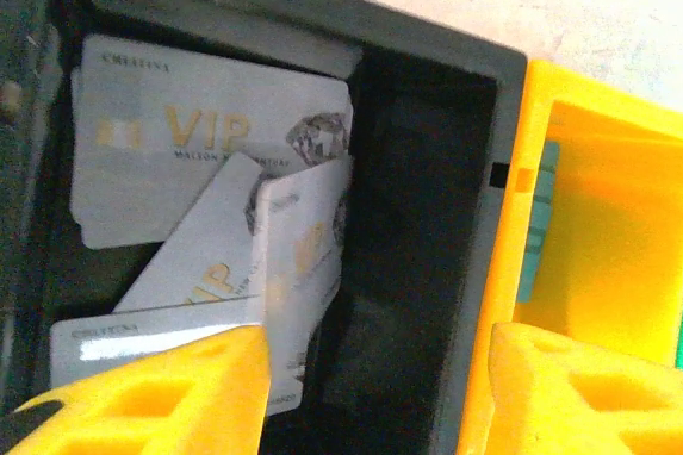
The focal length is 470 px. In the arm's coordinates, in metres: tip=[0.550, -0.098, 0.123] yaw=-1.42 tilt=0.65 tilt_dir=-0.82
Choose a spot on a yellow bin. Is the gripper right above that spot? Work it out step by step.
Yellow bin: pixel (637, 160)
Where the gripper would land: (252, 251)
Gap right in the image ~ 0.166 m
Gap up in the image ~ 0.026 m
Image right, in the arm's axes = (cos(yaw), sin(yaw)) = (cos(-1.42), sin(-1.42)) = (0.150, -0.989)
Image up, in the arm's axes = (-sin(yaw), cos(yaw)) = (0.989, 0.150)
Move = gap right * image right + gap up * image up = 0.166 * (0.150, -0.989) + 0.026 * (0.989, 0.150) = (0.051, -0.160) m
Goal = tip + move = (0.550, -0.098) + (0.051, -0.160) = (0.601, -0.258) m
Length of the move = sqrt(0.051**2 + (-0.160)**2) = 0.168 m
Lined up (within 0.02 m)? 0.168 >= 0.02, so no
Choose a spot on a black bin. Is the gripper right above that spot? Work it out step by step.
Black bin: pixel (390, 348)
Where the gripper would land: (252, 251)
Gap right in the image ~ 0.036 m
Gap up in the image ~ -0.031 m
Image right, in the arm's axes = (cos(yaw), sin(yaw)) = (cos(-1.42), sin(-1.42)) = (0.150, -0.989)
Image up, in the arm's axes = (-sin(yaw), cos(yaw)) = (0.989, 0.150)
Move = gap right * image right + gap up * image up = 0.036 * (0.150, -0.989) + (-0.031) * (0.989, 0.150) = (-0.025, -0.040) m
Goal = tip + move = (0.550, -0.098) + (-0.025, -0.040) = (0.525, -0.138) m
Length of the move = sqrt((-0.025)**2 + (-0.040)**2) = 0.047 m
Lined up (within 0.02 m)? 0.047 >= 0.02, so no
